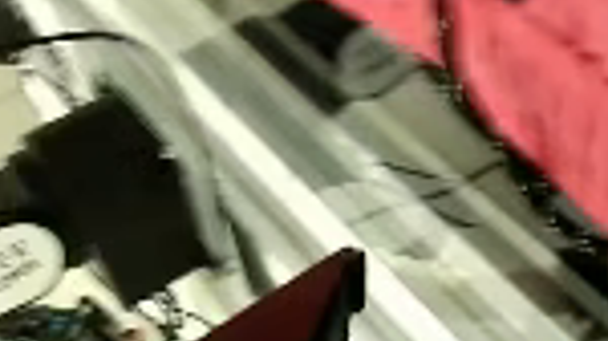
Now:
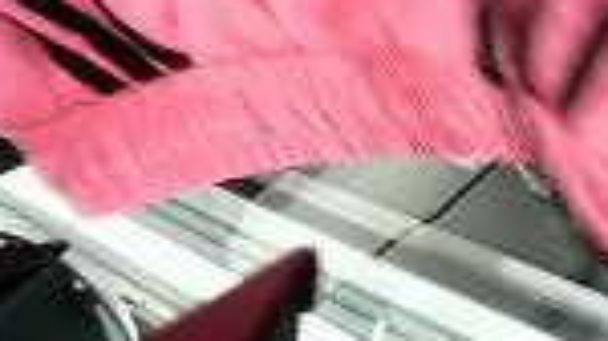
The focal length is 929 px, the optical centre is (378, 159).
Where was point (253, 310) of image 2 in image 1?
on the gripper
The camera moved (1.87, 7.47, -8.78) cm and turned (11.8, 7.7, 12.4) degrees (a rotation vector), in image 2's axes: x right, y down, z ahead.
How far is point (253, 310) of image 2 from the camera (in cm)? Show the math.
In image 1: it moves with the camera, so can't triangulate
Estimated depth ≈ 13.7 cm
